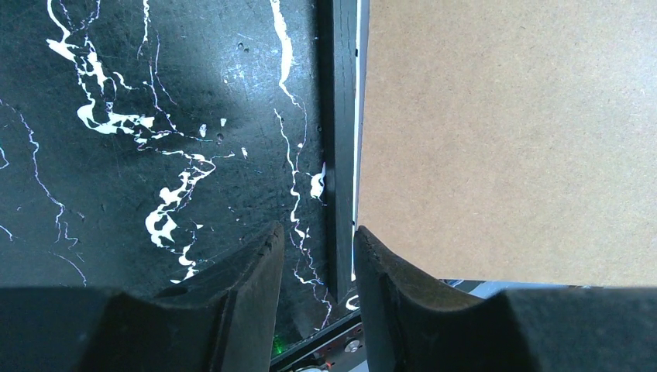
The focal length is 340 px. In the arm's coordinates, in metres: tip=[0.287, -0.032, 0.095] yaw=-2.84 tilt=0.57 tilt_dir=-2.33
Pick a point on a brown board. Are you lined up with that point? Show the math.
Brown board: at (510, 160)
Going straight down, the gripper lands at: (256, 154)
Gap right in the picture ≈ 0.175 m
Gap up in the picture ≈ -0.025 m
Picture right, in the arm's axes = (cos(yaw), sin(yaw)) = (cos(-2.84), sin(-2.84)) = (-0.955, -0.297)
Picture up, in the arm's axes = (-sin(yaw), cos(yaw)) = (0.297, -0.955)
Move = gap right × picture right + gap up × picture up = 0.175 × (-0.955, -0.297) + (-0.025) × (0.297, -0.955) = (-0.175, -0.028) m
Goal = tip + move = (0.287, -0.032) + (-0.175, -0.028) = (0.112, -0.060) m
Length of the move = √((-0.175)² + (-0.028)²) = 0.177 m
Lined up (within 0.02 m)? 0.177 ≥ 0.02, so no
